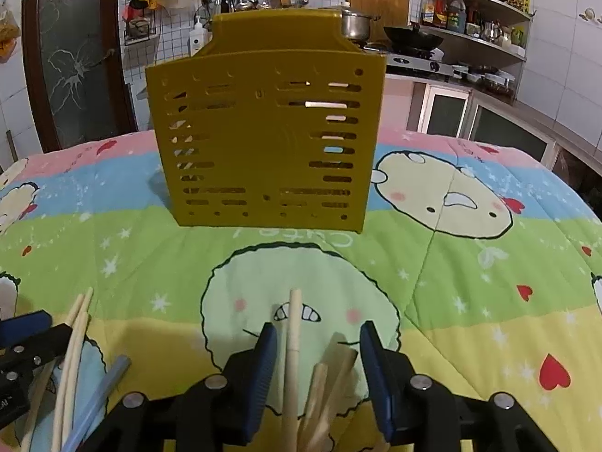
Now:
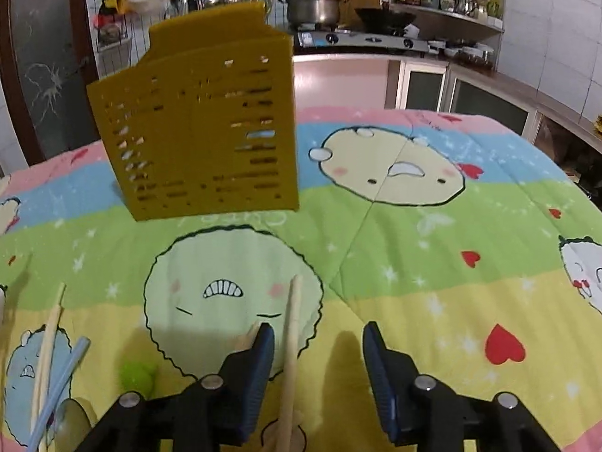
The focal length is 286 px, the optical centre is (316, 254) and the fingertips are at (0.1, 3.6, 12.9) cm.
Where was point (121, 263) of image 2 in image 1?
[165, 271]
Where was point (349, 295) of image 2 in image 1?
[425, 325]
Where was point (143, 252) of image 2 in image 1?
[192, 262]
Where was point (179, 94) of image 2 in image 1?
[257, 94]
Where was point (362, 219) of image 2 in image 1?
[427, 247]
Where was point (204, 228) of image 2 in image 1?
[265, 242]
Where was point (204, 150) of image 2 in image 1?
[274, 158]
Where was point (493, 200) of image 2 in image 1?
[537, 236]
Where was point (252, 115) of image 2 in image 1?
[333, 129]
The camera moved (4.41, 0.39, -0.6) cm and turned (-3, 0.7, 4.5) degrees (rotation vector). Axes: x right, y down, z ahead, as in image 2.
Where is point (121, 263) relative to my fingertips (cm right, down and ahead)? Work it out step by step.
Match in image 1: (165, 271)
Lens distortion: too large to triangulate
Depth: about 17.5 cm
Right of the camera: about -14.5 cm
Down from the camera: about 0.7 cm
From the fingertips = (right, down, depth) - fingertips = (-14.5, 0.7, 17.5) - (0.1, 3.6, 12.9) = (-14.6, -2.9, 4.6) cm
If I closed now, would that point be between the fingertips? no
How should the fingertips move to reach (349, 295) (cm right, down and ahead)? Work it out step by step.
Match in image 1: (425, 325)
Lens distortion: too large to triangulate
Depth: about 15.9 cm
Right of the camera = (x - centre x) * depth / focal length = (349 - 316) * 15.9 / 286 = 1.8 cm
Down from the camera = (y - centre y) * depth / focal length = (295 - 254) * 15.9 / 286 = 2.3 cm
From the fingertips = (right, down, depth) - fingertips = (1.8, 2.3, 15.9) - (0.1, 3.6, 12.9) = (1.7, -1.3, 3.0) cm
If I closed now, would that point be between the fingertips? no
